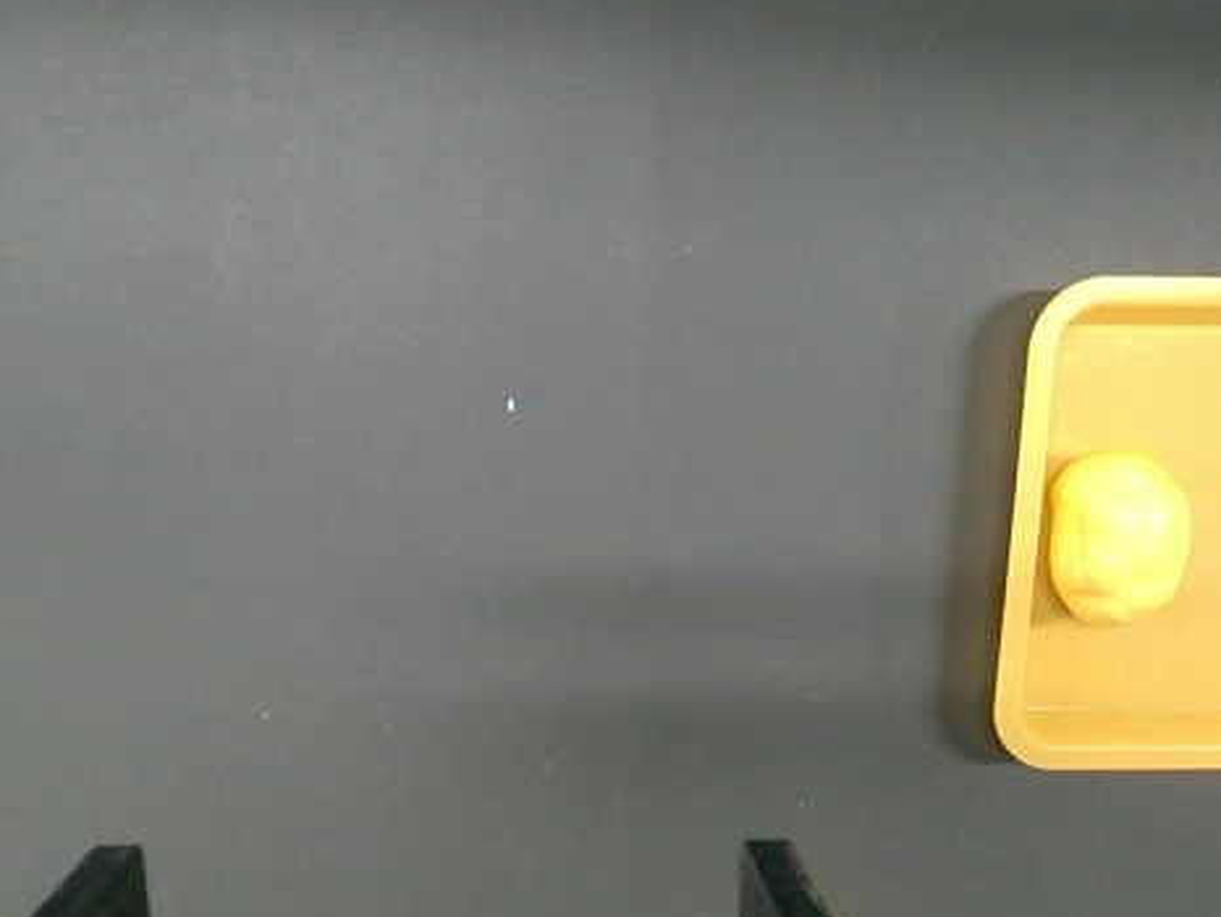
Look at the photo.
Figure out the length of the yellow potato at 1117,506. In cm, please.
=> 8.8
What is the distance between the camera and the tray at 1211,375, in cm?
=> 54.1
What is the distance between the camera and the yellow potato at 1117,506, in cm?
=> 50.3
